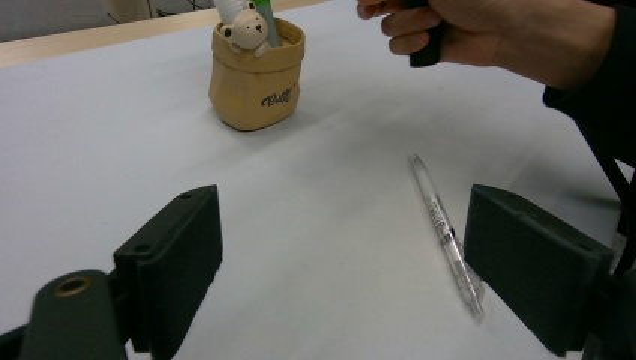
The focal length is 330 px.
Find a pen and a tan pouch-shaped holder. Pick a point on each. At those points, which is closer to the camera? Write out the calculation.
Pen: at (468, 290), depth ≈ 21.7 cm
Tan pouch-shaped holder: at (255, 86), depth ≈ 26.8 cm
Comparison: 21.7 < 26.8
Closer: pen
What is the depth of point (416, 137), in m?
0.338
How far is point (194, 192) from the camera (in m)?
0.092
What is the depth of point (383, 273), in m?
0.222
